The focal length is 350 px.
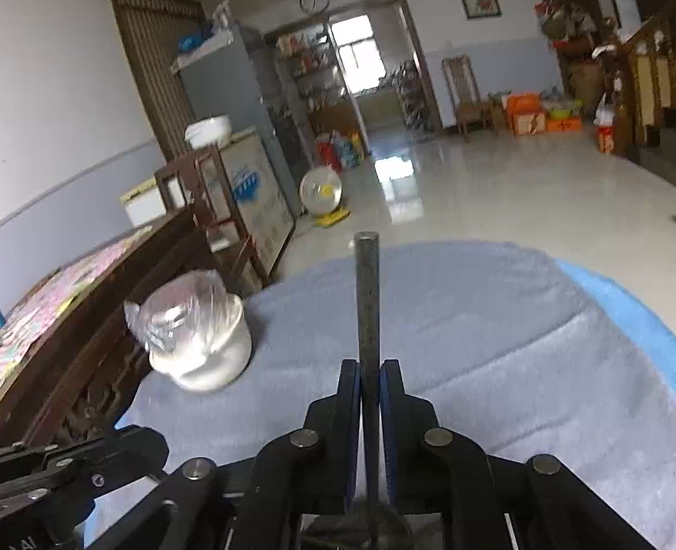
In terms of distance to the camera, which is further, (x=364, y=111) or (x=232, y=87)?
(x=364, y=111)

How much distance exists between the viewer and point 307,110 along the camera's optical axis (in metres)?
3.973

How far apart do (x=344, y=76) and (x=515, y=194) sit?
290.6 cm

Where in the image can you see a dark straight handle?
[366, 297]

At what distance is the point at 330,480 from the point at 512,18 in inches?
196.31

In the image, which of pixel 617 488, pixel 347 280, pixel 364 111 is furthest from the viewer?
pixel 364 111

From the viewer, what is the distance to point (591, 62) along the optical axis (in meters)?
2.848

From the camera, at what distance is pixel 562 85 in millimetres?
3454

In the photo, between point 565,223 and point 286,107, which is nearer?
point 565,223

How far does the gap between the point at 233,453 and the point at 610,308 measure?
1.777 ft

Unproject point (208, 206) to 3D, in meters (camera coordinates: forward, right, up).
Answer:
(1.575, -0.620, 0.323)

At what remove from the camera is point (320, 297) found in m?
0.650

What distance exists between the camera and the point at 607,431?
24.7cm

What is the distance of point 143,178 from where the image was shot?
6.606 ft

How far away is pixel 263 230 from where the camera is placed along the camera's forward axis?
224.2cm

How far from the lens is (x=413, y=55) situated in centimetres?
373.3

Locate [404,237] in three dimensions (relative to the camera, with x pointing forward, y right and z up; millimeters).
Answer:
(2166, 413, 232)

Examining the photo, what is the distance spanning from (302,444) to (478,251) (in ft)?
1.952
